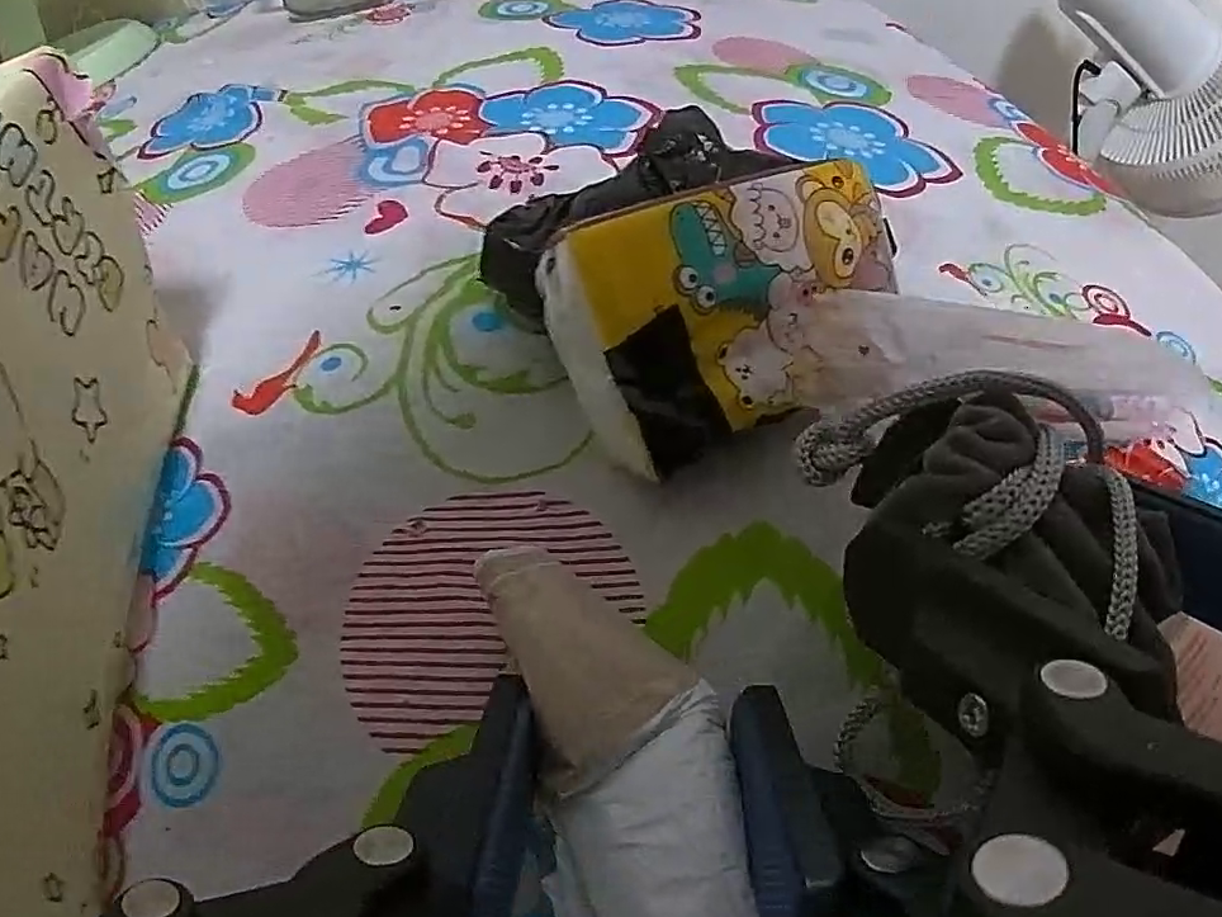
**is the yellow cartoon pouch at column 672, row 303 thinner than 20 mm across**
no

**Kindly provide the distance between the yellow cartoon pouch at column 672, row 303 and the white fan at column 1207, row 98. In mm, please. Tell me briefly.**
Close to 656 mm.

**what is distance of the white fan at column 1207, row 98 to the camera
In mm, please. Tell me briefly.**
460 mm or so.

